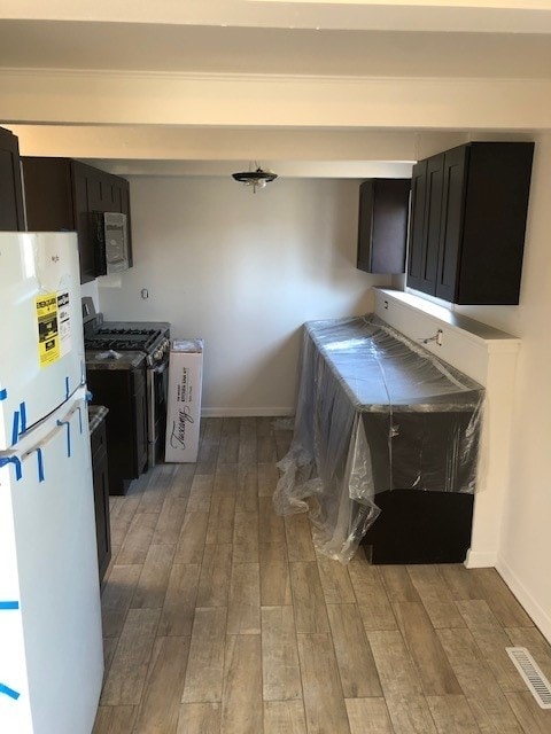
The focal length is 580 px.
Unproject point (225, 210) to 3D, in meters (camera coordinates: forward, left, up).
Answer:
(5.19, 0.45, 1.41)

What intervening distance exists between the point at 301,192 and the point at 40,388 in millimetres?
4126

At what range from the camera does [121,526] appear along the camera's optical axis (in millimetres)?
3525

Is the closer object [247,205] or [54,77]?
[54,77]

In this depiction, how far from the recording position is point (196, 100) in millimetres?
2148

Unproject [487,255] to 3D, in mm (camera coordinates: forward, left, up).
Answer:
(2791, -1028, 543)

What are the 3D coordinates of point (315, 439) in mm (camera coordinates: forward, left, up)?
(4168, -287, -528)

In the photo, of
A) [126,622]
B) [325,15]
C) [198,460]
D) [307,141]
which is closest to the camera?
[325,15]

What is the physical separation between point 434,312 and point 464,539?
1.48 metres

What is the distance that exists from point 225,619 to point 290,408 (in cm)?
311

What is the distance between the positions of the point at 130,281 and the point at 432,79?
144 inches

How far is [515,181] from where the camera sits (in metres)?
2.70

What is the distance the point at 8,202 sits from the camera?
78.3 inches

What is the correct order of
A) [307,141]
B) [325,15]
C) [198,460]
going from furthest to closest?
[198,460] → [307,141] → [325,15]

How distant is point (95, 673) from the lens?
6.91 feet

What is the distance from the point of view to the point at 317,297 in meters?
5.41

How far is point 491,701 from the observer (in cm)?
220

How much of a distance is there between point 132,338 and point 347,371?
73.6 inches

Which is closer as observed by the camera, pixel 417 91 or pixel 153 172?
pixel 417 91

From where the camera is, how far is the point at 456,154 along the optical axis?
283 cm

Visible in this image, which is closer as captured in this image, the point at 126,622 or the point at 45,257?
the point at 45,257

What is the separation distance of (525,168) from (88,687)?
2809 mm

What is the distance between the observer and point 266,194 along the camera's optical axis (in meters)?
5.17
